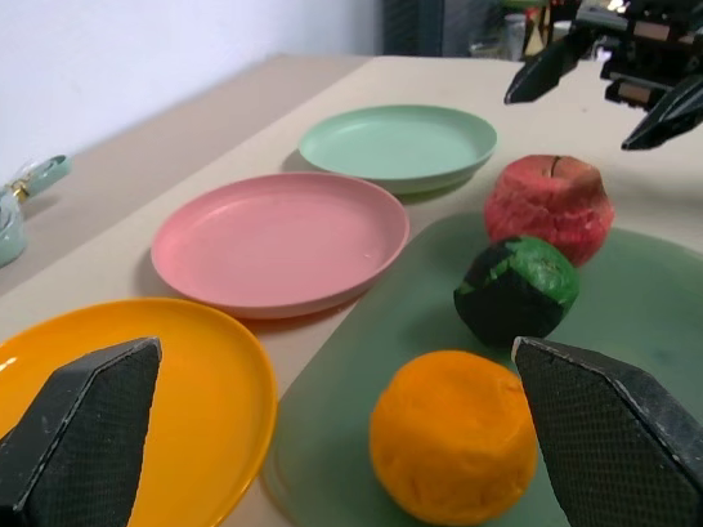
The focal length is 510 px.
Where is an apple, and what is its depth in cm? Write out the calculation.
Location: (550, 199)
Opposite edges: (494, 188), (610, 222)
Apparent size = sqrt((610 - 494)**2 + (222 - 188)**2) = 121 px
Actual size ~ 7.0 cm
Depth = focal length * actual size / apparent size = 510 * 7.0 / 121 = 29.5 cm
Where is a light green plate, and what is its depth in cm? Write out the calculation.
Location: (410, 148)
Opposite edges: (300, 150), (493, 150)
Apparent size = 493 - 300 = 193 px
Actual size ~ 18.4 cm
Depth = focal length * actual size / apparent size = 510 * 18.4 / 193 = 48.6 cm
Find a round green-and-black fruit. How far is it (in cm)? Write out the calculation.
Location: (518, 289)
Opposite edges: (474, 334), (558, 250)
Apparent size = sqrt((558 - 474)**2 + (334 - 250)**2) = 119 px
Actual size ~ 6.0 cm
Depth = focal length * actual size / apparent size = 510 * 6.0 / 119 = 25.7 cm
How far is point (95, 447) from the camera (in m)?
0.071
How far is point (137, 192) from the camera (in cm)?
51.3
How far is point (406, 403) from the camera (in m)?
0.194
